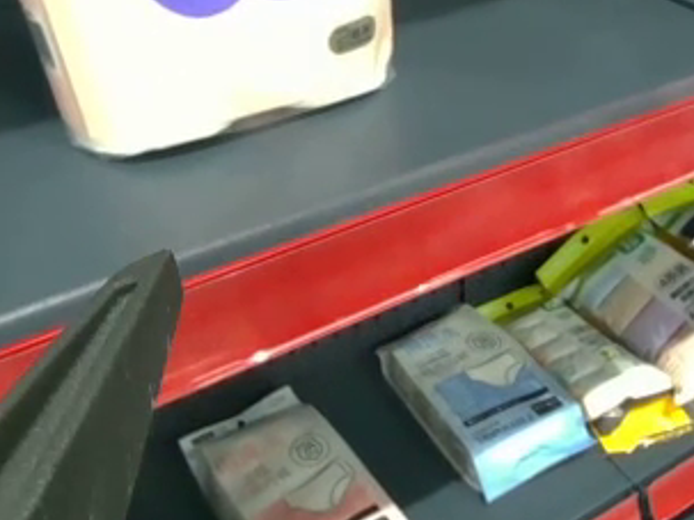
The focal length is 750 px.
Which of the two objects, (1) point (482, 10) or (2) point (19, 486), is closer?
(2) point (19, 486)

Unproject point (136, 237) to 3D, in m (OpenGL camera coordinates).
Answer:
(-0.079, 0.008, -0.300)

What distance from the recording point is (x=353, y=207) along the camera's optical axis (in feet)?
1.006

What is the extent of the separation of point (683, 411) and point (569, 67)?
457mm

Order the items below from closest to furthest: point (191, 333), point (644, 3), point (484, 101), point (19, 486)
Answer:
point (19, 486)
point (191, 333)
point (484, 101)
point (644, 3)

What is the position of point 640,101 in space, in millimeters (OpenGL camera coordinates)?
(141, 76, -357)

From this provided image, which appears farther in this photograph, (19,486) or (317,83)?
(317,83)

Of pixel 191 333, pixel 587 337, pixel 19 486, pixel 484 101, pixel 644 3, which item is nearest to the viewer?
pixel 19 486

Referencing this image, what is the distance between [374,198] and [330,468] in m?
0.412

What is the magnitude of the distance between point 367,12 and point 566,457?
48.1 centimetres

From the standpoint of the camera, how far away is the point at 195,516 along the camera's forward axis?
0.676 metres

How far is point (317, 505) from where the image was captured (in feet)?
2.082

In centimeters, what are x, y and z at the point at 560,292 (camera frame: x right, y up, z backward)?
(24.2, -3.6, -83.8)

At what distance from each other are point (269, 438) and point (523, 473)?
0.238 metres

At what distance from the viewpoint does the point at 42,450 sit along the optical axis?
9.1cm

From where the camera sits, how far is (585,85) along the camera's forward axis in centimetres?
36.7

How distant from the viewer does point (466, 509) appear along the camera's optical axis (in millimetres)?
653

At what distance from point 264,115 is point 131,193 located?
0.070m

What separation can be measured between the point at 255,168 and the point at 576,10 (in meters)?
0.238

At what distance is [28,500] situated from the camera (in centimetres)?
8.3

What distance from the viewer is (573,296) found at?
825mm

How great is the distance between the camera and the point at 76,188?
0.331m

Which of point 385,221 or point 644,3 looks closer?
point 385,221
